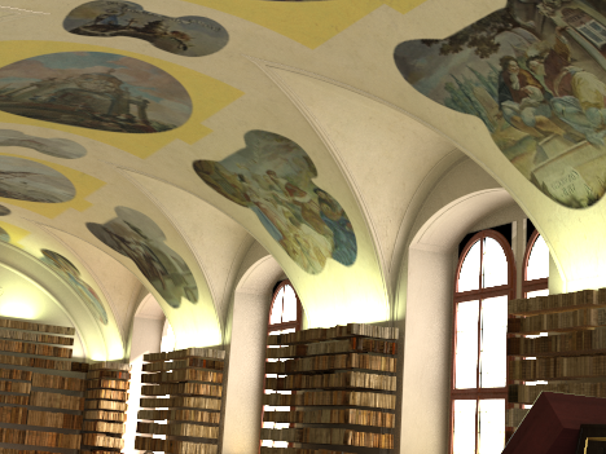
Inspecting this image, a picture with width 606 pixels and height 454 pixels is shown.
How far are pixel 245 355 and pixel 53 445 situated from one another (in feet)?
31.8

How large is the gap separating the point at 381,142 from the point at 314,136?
3.60ft

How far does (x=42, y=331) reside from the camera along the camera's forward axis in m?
34.2

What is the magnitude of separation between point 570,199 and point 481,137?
4.93 feet

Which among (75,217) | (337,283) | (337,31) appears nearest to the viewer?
(337,31)

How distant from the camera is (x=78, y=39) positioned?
17.2 meters

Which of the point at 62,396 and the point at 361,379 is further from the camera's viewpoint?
the point at 62,396

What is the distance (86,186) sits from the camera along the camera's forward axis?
86.7 ft

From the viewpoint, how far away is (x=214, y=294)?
1067 inches

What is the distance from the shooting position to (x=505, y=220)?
19297mm

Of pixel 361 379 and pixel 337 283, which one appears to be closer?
pixel 361 379

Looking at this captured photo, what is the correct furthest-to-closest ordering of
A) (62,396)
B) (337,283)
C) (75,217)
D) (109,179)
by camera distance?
(62,396) → (75,217) → (109,179) → (337,283)

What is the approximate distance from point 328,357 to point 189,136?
4776mm

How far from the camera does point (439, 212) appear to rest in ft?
64.1

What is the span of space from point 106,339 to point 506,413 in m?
22.0

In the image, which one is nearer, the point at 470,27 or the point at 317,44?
the point at 470,27

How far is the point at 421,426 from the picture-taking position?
19750 mm

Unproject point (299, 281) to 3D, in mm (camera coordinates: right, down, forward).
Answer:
(-78, 1073, 22991)

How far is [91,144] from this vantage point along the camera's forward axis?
2319 cm

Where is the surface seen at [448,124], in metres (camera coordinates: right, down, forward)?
(2.04, -1.45, 16.40)

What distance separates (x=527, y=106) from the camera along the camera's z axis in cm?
1502

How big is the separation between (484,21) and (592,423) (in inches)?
342

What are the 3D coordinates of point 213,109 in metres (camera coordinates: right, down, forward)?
(-1.54, -2.02, 19.59)
